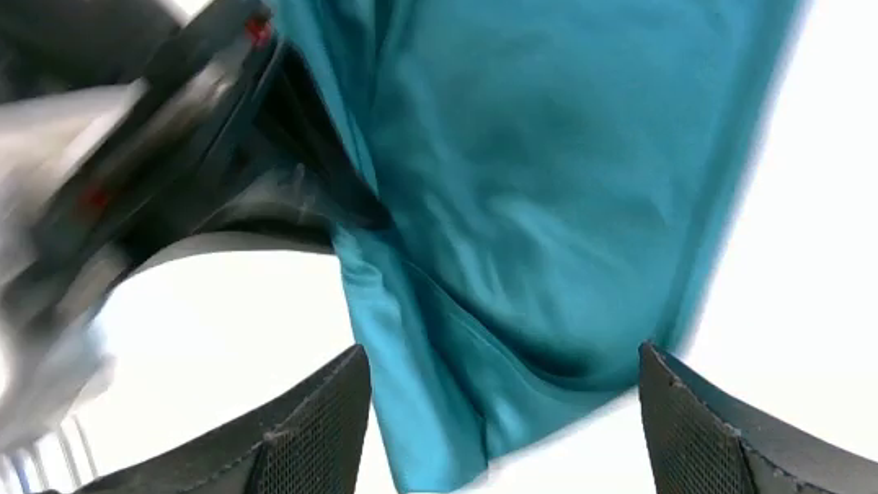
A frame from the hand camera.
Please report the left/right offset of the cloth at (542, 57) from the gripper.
Right: 1.6 centimeters.
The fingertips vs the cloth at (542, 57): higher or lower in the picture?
Lower.
